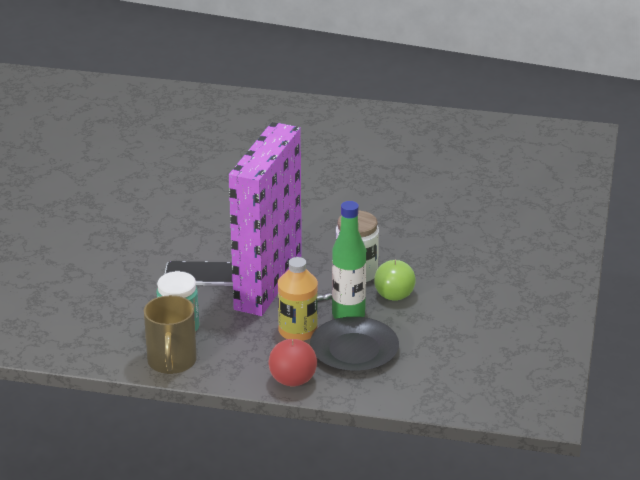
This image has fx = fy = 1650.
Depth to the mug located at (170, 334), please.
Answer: 2.79 meters from the camera.
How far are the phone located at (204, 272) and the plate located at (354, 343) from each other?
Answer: Looks like 0.35 meters.
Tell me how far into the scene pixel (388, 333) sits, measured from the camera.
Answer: It's roughly 2.91 meters from the lens.
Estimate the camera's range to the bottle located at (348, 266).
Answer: About 2.89 meters.
